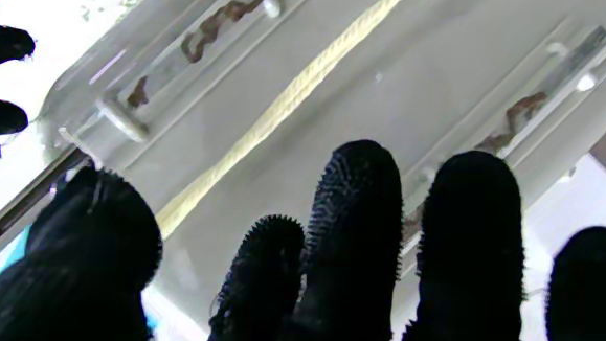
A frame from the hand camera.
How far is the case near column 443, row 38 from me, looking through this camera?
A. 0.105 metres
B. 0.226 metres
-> B
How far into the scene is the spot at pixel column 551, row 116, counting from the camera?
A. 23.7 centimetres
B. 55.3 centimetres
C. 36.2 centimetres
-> A
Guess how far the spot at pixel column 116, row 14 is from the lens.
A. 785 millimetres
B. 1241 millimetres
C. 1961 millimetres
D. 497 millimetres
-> D
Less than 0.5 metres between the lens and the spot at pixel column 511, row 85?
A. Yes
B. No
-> A
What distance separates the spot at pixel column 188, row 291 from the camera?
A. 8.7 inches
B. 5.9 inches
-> A
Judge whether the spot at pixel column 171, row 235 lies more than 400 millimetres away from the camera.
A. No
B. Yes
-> A
